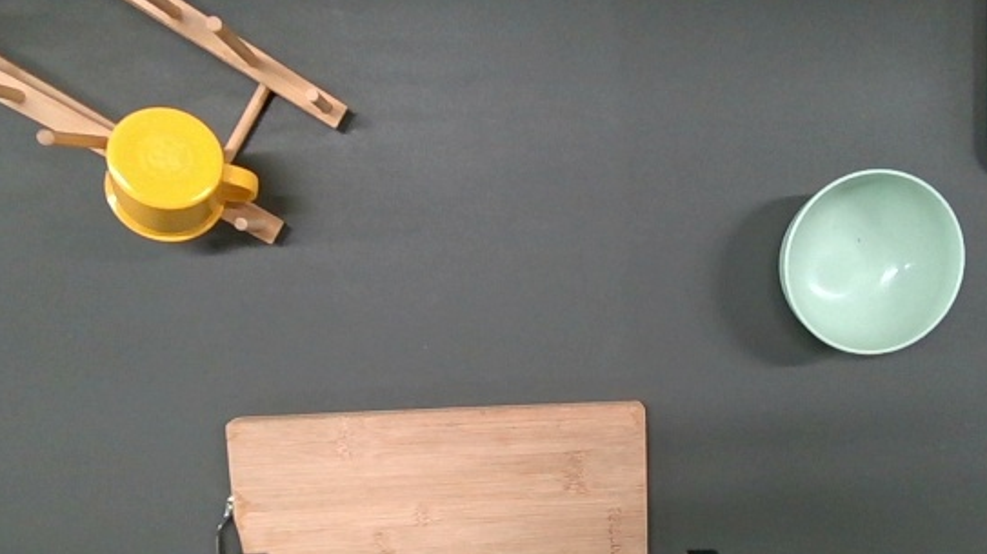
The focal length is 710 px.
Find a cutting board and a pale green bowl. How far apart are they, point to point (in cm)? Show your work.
Cutting board: at (457, 549), depth ≈ 57.0 cm
Pale green bowl: at (873, 251), depth ≈ 55.4 cm
Difference in the image plane ≈ 40.8 cm
Depth difference = 57.0 - 55.4 = 1.6 cm
Total distance = sqrt(difference in the image plane^2 + depth difference^2) = sqrt(40.8^2 + 1.6^2) = 40.8 cm
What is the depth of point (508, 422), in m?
0.558
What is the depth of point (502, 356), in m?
0.565
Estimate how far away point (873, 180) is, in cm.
51.8
